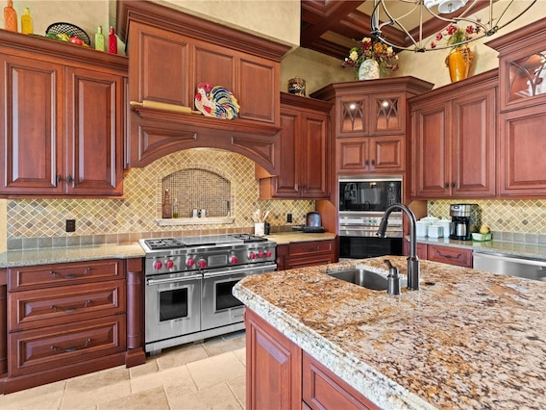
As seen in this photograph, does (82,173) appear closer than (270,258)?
Yes

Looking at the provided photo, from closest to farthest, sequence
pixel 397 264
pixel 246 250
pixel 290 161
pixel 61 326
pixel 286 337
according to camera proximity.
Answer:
1. pixel 286 337
2. pixel 397 264
3. pixel 61 326
4. pixel 246 250
5. pixel 290 161

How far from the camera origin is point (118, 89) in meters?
2.68

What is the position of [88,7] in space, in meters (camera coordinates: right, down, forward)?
(-1.69, -1.82, 2.91)

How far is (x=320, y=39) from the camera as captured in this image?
155 inches

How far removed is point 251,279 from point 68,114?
2136 mm

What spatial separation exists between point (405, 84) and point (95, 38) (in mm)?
3140

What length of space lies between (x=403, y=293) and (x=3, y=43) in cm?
313

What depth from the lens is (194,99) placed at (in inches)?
111

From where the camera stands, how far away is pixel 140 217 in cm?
312

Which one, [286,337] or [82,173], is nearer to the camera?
[286,337]

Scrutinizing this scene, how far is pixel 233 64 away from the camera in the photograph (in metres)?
2.99

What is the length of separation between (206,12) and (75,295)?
8.30ft

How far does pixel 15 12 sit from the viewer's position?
245 cm

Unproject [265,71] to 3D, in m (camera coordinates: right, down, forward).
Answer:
(-0.07, -1.36, 3.16)

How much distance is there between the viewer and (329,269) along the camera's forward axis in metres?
1.64

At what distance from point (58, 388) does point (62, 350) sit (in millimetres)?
242

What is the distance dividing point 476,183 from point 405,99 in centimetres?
121

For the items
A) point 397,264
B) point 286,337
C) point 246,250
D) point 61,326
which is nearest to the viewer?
point 286,337

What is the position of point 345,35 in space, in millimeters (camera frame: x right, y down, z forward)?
(922, -2142, 3851)

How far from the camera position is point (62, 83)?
2.51 m

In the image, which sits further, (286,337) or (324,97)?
(324,97)

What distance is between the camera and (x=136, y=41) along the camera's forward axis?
2597 mm
